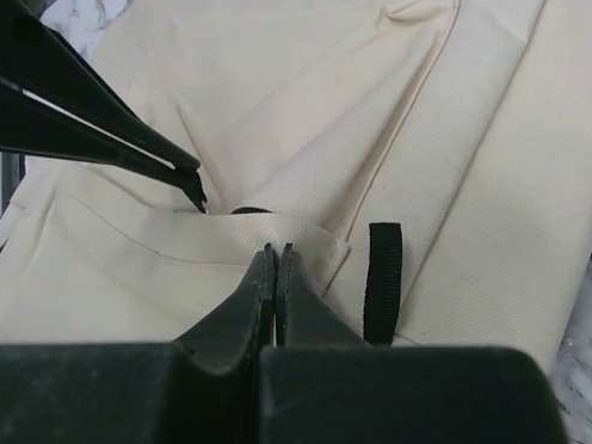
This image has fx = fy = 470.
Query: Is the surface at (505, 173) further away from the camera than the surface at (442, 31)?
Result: No.
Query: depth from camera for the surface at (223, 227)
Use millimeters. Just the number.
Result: 190
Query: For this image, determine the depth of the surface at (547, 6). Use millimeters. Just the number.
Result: 203
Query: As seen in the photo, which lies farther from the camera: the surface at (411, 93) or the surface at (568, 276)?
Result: surface at (411, 93)
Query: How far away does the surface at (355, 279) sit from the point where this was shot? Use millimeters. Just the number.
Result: 189
